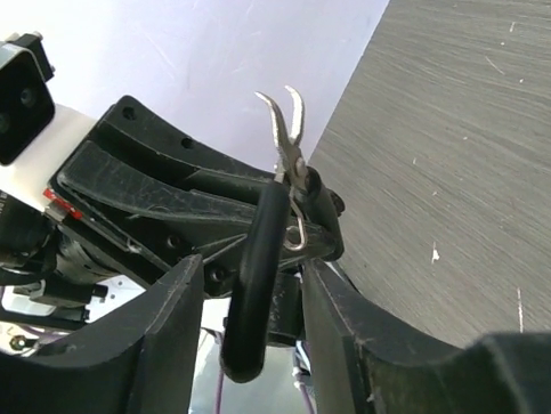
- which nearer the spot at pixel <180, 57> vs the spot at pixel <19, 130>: the spot at pixel <19, 130>
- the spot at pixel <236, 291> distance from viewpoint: 133 millimeters
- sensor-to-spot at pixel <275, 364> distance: 670 millimeters
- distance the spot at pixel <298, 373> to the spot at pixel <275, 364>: 68 millimeters
